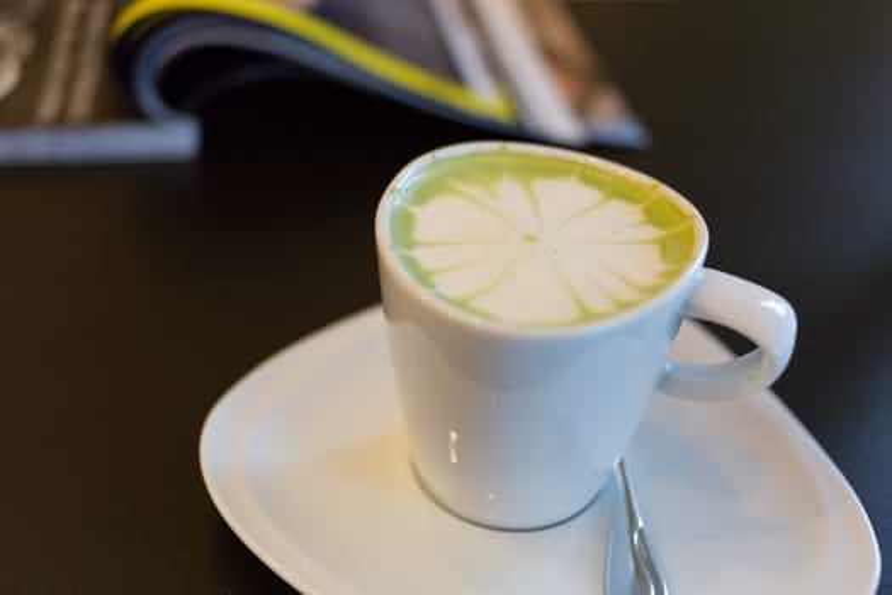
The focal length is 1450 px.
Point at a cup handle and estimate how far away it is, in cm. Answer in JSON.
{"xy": [745, 322], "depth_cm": 37.7}
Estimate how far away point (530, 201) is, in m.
0.409
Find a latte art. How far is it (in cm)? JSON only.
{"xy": [537, 238], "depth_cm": 39.2}
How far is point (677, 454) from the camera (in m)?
0.427
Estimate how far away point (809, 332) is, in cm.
49.6
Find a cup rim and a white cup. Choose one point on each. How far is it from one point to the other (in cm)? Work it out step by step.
Cup rim: at (508, 327), depth ≈ 35.4 cm
White cup: at (553, 378), depth ≈ 36.2 cm
Difference in the image plane ≈ 1.7 cm
Depth difference = 36.2 - 35.4 = 0.8 cm
Straight-line distance = √(difference in the image plane² + depth difference²) = √(1.7² + 0.8²) = 1.9 cm
